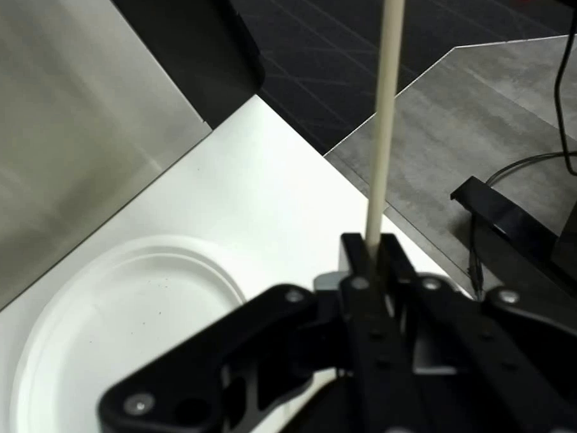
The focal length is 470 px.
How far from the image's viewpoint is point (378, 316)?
10.5cm

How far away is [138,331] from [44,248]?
0.126 m

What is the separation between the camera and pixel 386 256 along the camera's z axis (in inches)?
5.84

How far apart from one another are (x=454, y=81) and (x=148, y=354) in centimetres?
133.0

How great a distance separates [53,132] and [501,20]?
1503 millimetres

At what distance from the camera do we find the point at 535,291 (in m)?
1.098

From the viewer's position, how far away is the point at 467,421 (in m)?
0.083

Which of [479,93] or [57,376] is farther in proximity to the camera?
[479,93]

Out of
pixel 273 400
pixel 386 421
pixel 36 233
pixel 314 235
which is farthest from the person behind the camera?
pixel 36 233

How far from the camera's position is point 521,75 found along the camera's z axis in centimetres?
136.6

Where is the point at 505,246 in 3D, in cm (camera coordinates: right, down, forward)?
(52.8, 7.3, 114.9)

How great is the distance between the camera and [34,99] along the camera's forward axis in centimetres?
32.9

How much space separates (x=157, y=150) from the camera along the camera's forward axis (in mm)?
426

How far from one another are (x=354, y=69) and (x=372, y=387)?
1583 millimetres

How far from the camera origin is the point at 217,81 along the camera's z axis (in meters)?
0.418

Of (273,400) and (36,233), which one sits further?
(36,233)

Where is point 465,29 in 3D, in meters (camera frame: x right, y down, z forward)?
(0.563, -0.595, 1.499)

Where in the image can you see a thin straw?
(385,113)
